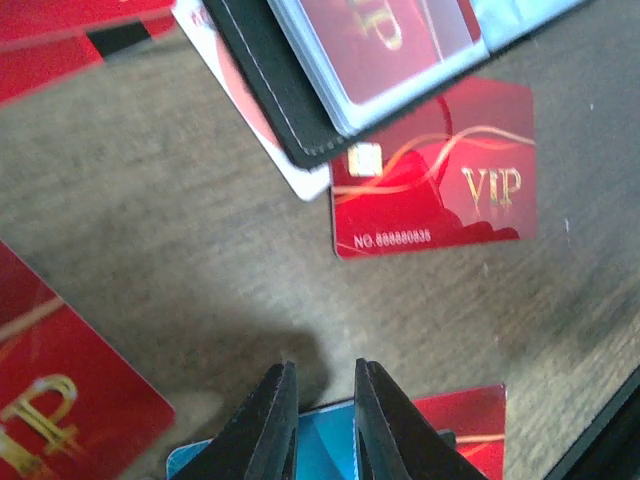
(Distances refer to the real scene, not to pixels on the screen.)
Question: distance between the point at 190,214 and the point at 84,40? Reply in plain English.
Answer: Just about 3.9 cm.

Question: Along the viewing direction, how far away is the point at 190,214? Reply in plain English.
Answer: 8.6 cm, roughly.

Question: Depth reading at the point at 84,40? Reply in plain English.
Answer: 7.6 cm.

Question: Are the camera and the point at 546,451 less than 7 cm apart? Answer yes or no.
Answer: no

